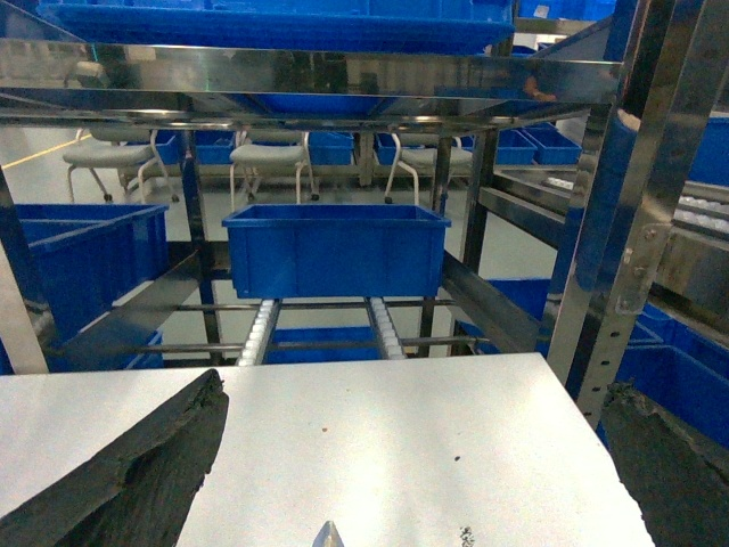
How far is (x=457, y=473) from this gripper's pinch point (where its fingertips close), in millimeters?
361

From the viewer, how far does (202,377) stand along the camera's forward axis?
9.3cm

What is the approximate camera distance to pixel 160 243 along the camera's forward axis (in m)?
1.15

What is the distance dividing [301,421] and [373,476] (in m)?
0.10

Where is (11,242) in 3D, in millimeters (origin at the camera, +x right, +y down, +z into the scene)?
(-384, -44, 479)

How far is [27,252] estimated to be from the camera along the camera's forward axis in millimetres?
503

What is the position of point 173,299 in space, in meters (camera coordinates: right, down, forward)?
(-0.449, 0.035, 1.017)

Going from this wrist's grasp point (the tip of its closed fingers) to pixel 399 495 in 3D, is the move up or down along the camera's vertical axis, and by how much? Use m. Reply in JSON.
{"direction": "down", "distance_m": 0.163}

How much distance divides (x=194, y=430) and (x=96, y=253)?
2.907 feet

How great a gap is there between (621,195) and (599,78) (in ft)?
0.43

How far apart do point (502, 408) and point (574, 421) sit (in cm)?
7.4

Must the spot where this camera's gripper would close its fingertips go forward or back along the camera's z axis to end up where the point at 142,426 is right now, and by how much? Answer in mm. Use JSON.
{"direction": "back", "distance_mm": 22}

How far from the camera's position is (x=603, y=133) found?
1.554 ft

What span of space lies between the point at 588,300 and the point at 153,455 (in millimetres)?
572

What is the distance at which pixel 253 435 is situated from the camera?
0.46 meters

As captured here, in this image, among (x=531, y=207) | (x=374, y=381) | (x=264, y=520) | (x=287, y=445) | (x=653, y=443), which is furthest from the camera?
(x=531, y=207)

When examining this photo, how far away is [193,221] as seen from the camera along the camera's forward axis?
46.37 inches

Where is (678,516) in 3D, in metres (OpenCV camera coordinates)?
(0.054, 0.042, 0.081)

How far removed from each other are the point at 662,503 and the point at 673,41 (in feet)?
1.74

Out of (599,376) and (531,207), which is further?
(531,207)

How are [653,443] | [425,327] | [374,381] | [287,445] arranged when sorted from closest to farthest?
[653,443], [287,445], [374,381], [425,327]

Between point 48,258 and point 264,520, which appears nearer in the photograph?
point 264,520

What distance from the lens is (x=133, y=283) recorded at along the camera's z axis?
1009 millimetres

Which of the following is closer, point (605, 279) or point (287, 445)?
point (287, 445)

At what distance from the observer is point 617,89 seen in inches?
17.71

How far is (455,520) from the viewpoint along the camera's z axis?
1.240 ft

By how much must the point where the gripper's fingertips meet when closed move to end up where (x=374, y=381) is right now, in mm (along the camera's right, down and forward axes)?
(-9, 91, 431)
